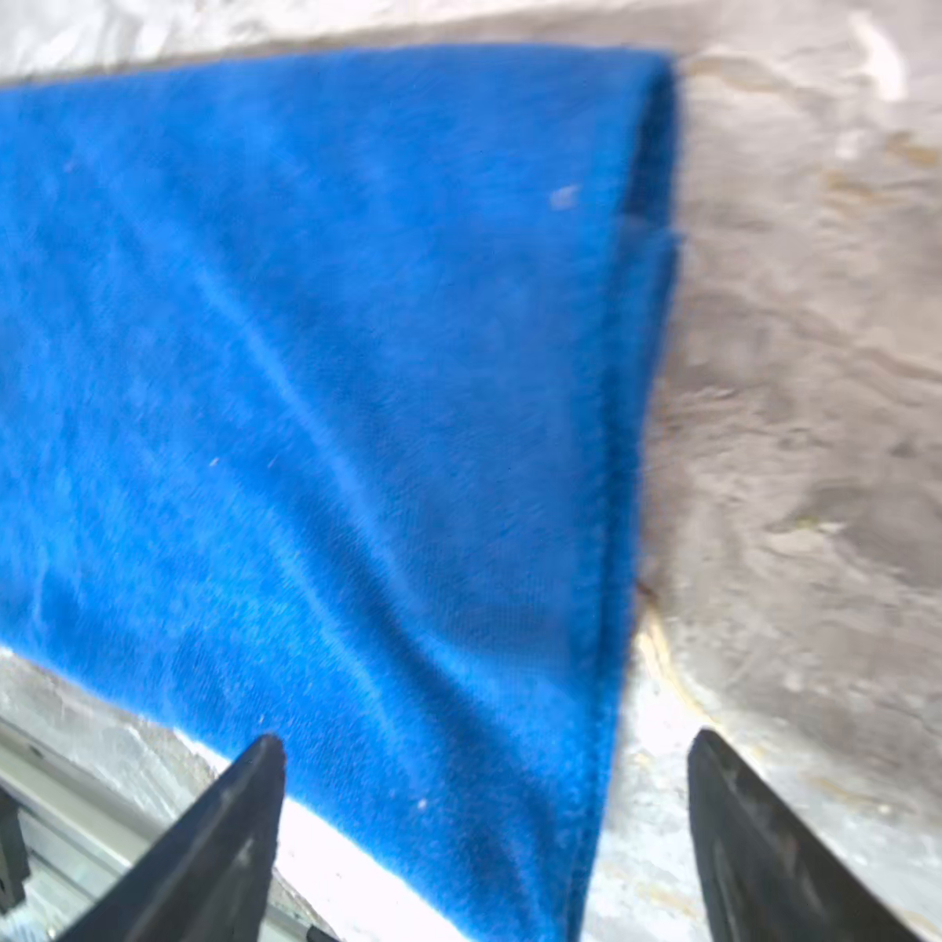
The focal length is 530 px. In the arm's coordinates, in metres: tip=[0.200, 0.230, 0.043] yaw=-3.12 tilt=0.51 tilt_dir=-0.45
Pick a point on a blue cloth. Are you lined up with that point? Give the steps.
Blue cloth: pixel (266, 308)
Going straight down, the gripper lands at: (540, 669)
Error right in the picture ≈ -0.065 m
Error up in the picture ≈ 0.074 m
Picture right, in the arm's axes = (cos(yaw), sin(yaw)) = (cos(-3.12), sin(-3.12)) = (-1.000, -0.022)
Picture up, in the arm's axes = (-sin(yaw), cos(yaw)) = (0.022, -1.000)
Move = error right × picture right + error up × picture up = -0.065 × (-1.000, -0.022) + 0.074 × (0.022, -1.000) = (0.067, -0.073) m
New position = tip + move = (0.200, 0.230) + (0.067, -0.073) = (0.267, 0.157) m
Distance to move = √(0.067² + (-0.073)²) = 0.099 m
Lined up (within 0.02 m)? 0.099 ≥ 0.02, so no
